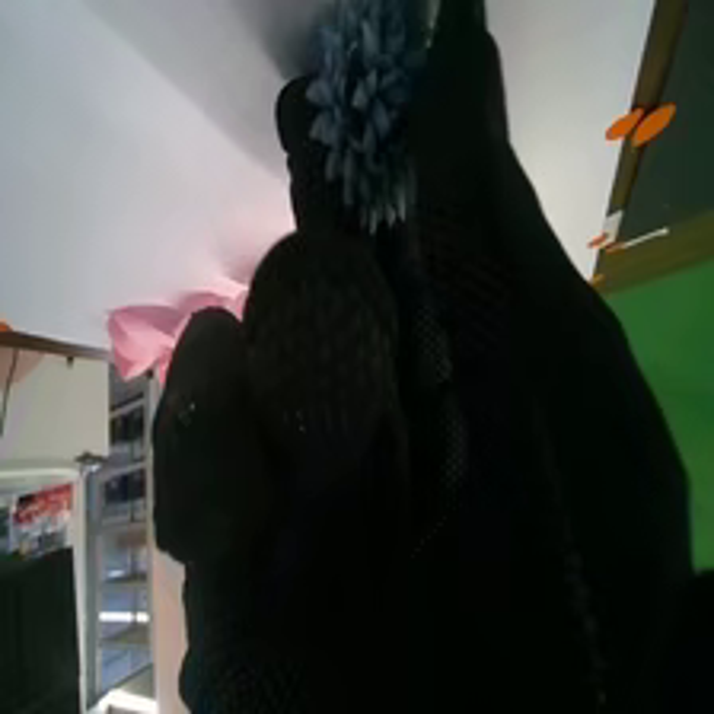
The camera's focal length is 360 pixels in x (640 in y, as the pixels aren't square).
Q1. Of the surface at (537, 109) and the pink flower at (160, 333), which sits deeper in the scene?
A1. pink flower at (160, 333)

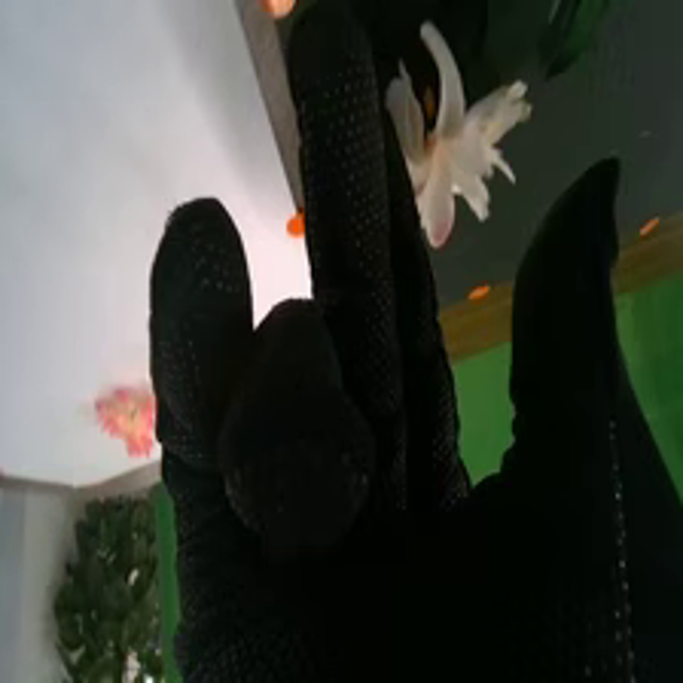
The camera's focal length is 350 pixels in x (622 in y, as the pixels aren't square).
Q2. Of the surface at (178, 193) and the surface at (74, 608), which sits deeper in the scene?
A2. surface at (74, 608)

